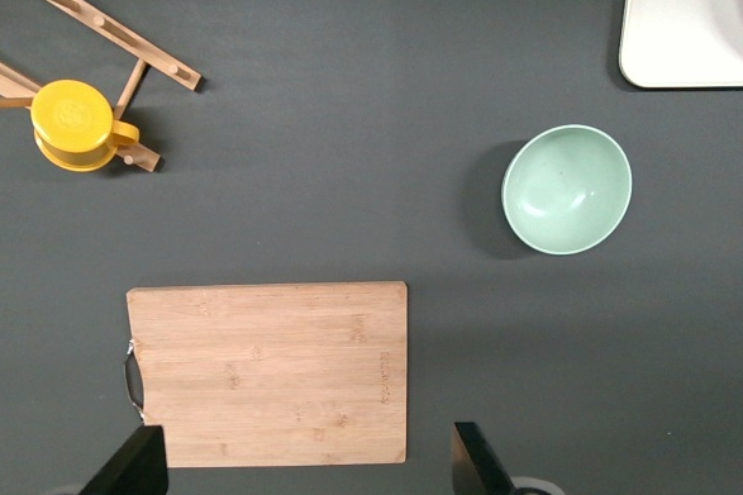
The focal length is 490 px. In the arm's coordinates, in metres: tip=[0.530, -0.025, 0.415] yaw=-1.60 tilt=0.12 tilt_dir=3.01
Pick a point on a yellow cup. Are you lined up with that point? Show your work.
Yellow cup: pixel (77, 132)
Going straight down, the gripper lands at: (337, 249)
Gap right in the picture ≈ -0.232 m
Gap up in the picture ≈ 0.130 m
Picture right, in the arm's axes = (cos(yaw), sin(yaw)) = (cos(-1.60), sin(-1.60)) = (-0.029, -1.000)
Picture up, in the arm's axes = (-sin(yaw), cos(yaw)) = (1.000, -0.029)
Move = gap right × picture right + gap up × picture up = -0.232 × (-0.029, -1.000) + 0.130 × (1.000, -0.029) = (0.137, 0.228) m
Goal = tip + move = (0.530, -0.025) + (0.137, 0.228) = (0.667, 0.203) m
Length of the move = √(0.137² + 0.228²) = 0.266 m
Lined up (within 0.02 m)? 0.266 ≥ 0.02, so no
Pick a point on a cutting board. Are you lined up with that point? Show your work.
Cutting board: pixel (277, 372)
Going straight down, the gripper lands at: (337, 249)
Gap right in the picture ≈ -0.075 m
Gap up in the picture ≈ -0.148 m
Picture right, in the arm's axes = (cos(yaw), sin(yaw)) = (cos(-1.60), sin(-1.60)) = (-0.029, -1.000)
Picture up, in the arm's axes = (-sin(yaw), cos(yaw)) = (1.000, -0.029)
Move = gap right × picture right + gap up × picture up = -0.075 × (-0.029, -1.000) + (-0.148) × (1.000, -0.029) = (-0.146, 0.079) m
Goal = tip + move = (0.530, -0.025) + (-0.146, 0.079) = (0.384, 0.054) m
Length of the move = √((-0.146)² + 0.079²) = 0.166 m
Lined up (within 0.02 m)? 0.166 ≥ 0.02, so no
